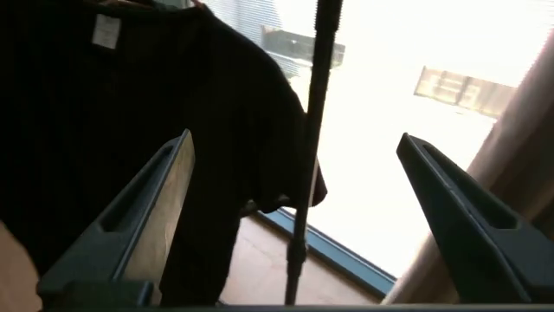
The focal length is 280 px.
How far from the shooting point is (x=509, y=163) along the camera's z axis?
0.519 meters

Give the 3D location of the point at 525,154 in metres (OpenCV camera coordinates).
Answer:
(0.457, -0.005, 0.499)

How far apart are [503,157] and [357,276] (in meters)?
0.874

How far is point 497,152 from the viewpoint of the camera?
0.524 meters

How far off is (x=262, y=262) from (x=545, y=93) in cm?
111.8

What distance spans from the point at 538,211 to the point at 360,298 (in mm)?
854

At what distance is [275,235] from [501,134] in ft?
3.448

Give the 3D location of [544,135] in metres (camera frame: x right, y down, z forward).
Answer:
(0.470, -0.038, 0.475)

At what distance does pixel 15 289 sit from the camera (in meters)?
1.138

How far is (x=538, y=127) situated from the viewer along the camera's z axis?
0.477 metres

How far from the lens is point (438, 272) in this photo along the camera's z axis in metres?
0.724

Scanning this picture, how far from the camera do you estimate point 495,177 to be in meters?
0.544

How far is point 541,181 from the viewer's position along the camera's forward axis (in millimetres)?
497

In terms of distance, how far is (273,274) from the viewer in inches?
48.17

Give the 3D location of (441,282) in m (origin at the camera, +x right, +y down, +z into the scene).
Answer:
(0.442, 0.330, 0.724)

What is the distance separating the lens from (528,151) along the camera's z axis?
495 mm

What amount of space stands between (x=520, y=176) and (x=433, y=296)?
42.7 centimetres
